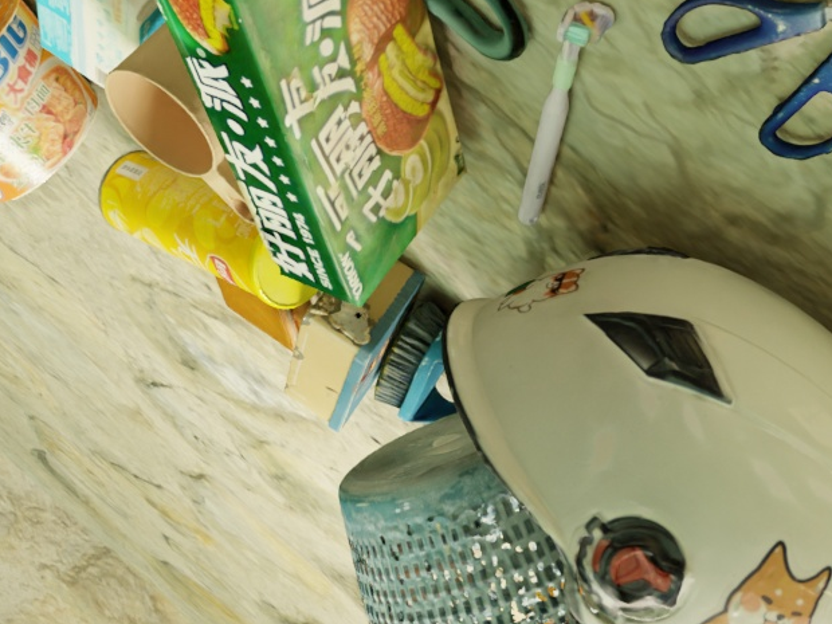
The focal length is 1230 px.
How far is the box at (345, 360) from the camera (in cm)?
92.4
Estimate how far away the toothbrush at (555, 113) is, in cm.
65.2
